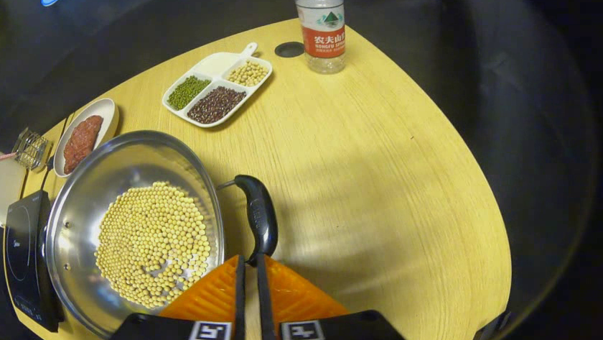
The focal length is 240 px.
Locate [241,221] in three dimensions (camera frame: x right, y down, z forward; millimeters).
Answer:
(-60, 60, 227)

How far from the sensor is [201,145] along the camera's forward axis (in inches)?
11.05

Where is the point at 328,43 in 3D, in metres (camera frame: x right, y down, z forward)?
(0.046, -0.190, 0.268)

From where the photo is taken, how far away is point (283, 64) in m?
0.34

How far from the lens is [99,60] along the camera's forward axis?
332 mm

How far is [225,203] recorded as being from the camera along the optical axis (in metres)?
0.24

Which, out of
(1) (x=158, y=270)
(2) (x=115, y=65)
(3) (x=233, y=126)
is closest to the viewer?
(1) (x=158, y=270)

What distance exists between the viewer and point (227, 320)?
7.3 cm

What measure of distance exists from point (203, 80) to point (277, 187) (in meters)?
0.26

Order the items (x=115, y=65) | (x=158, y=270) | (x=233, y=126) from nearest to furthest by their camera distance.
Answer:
(x=158, y=270)
(x=233, y=126)
(x=115, y=65)

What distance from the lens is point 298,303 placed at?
90mm

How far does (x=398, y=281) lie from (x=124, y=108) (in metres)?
0.56

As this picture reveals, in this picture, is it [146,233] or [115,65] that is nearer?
[146,233]

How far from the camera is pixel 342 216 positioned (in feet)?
0.72

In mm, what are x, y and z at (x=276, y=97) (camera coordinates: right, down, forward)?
(-31, -115, 307)

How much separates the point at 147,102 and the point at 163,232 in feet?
0.98

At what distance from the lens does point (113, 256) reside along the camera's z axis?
0.21 m

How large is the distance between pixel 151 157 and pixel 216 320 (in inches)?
9.51

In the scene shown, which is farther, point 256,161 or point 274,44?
point 274,44

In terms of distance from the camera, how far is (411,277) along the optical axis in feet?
0.59

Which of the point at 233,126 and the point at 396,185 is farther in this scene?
the point at 233,126

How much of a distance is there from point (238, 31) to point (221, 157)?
38.7 cm

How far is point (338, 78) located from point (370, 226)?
0.23 m
